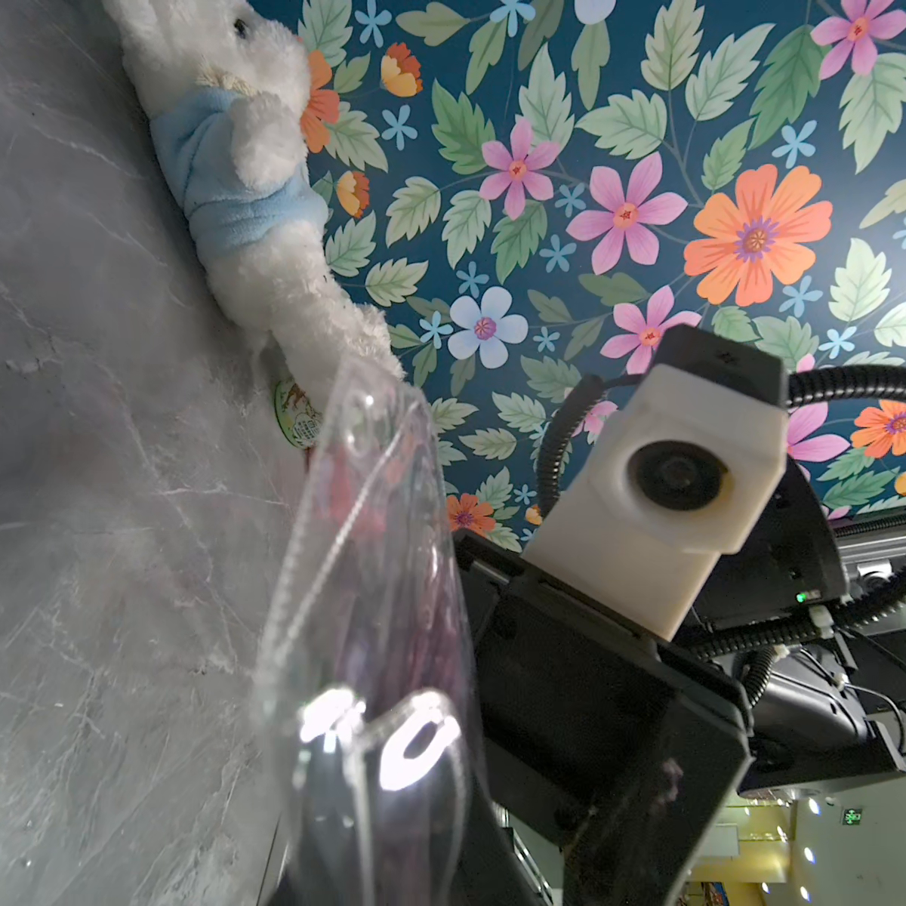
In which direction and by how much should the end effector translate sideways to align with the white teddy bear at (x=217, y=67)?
11.8 centimeters left
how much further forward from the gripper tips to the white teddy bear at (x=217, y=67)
approx. 32.0 centimeters
